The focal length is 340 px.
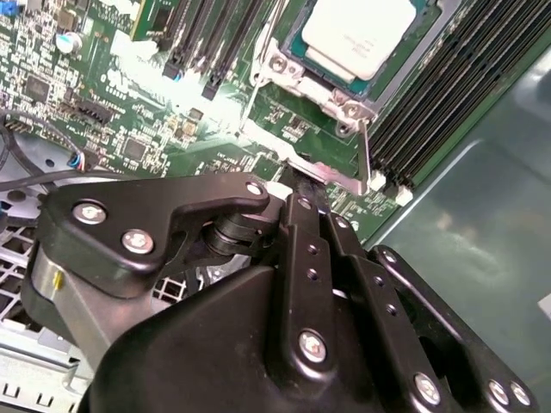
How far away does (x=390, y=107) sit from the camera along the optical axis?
0.187m

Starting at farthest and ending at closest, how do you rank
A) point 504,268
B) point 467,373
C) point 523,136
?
point 523,136 > point 504,268 > point 467,373

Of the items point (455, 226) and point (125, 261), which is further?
point (455, 226)

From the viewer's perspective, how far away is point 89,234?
0.066 meters

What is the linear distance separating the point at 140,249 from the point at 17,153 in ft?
0.614

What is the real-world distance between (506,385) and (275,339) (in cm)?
6.2

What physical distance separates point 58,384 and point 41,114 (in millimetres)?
156

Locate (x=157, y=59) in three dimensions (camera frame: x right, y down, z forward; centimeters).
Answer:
(-6.1, -7.6, 17.7)

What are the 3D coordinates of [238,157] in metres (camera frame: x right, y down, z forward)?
(-0.022, -0.028, 0.207)

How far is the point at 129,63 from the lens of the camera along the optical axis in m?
0.178

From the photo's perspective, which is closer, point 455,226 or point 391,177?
point 455,226

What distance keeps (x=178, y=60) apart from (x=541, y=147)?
0.173m

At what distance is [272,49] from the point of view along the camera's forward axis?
0.554 feet

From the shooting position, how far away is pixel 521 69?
17.6 centimetres

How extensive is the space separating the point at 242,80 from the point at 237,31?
0.024 meters

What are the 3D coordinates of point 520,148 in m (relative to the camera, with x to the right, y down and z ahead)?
(0.118, -0.027, 0.162)

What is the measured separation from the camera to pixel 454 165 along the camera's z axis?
0.649 feet

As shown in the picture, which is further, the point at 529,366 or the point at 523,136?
the point at 523,136

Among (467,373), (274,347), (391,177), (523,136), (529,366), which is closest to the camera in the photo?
(274,347)

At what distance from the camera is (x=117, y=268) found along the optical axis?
6.5 cm

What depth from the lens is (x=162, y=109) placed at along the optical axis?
191mm

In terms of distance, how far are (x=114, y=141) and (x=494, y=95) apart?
216 mm

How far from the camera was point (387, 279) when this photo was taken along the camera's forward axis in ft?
0.321
